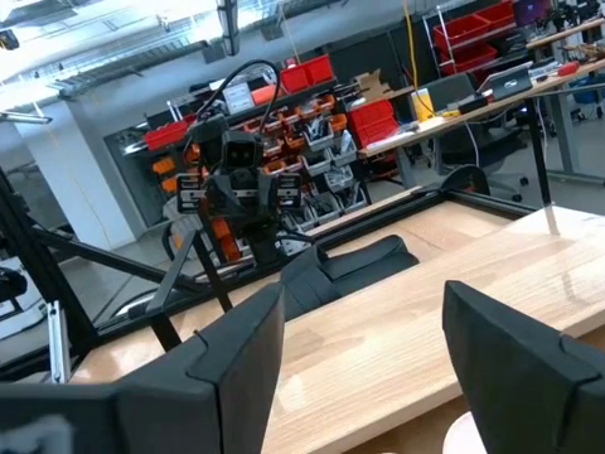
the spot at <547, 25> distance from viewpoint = 4.169 m
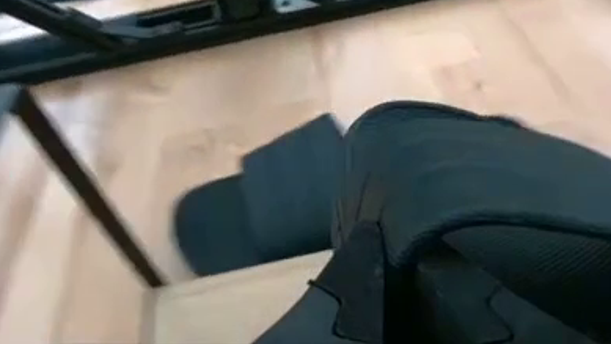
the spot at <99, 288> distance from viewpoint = 0.343 m
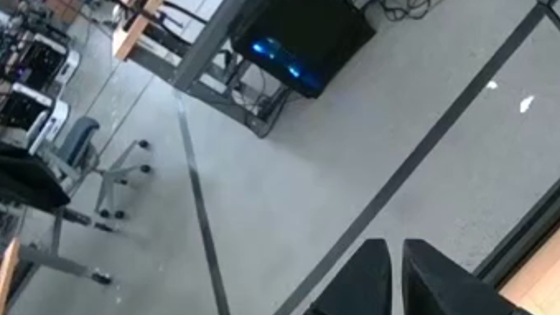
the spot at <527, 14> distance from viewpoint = 1.761 m
